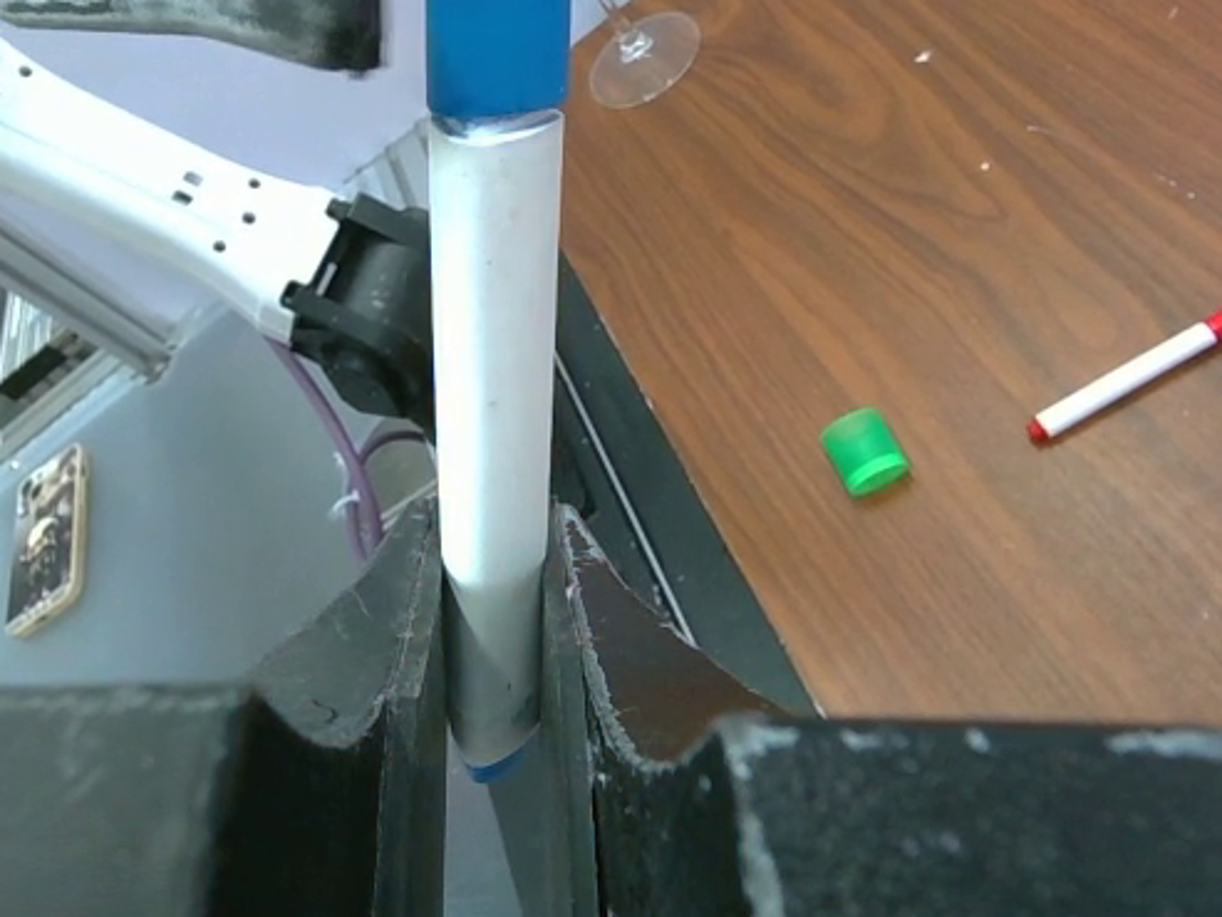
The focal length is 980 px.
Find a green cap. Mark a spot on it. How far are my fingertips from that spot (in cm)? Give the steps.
Where the fingertips would meet: pixel (496, 522), depth ~ 14.9 cm
Green cap: pixel (868, 457), depth ~ 40.3 cm
Forward = object depth - fingertip depth = 40.3 - 14.9 = 25.4 cm
Right of the fingertips ~ 15.2 cm
Down from the fingertips ~ 0.4 cm
Distance = sqrt(forward**2 + right**2 + down**2) = sqrt(25.4**2 + 15.2**2 + 0.4**2) = 29.6 cm
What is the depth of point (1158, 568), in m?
0.338
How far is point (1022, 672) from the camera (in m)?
0.346
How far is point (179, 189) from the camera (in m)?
0.429
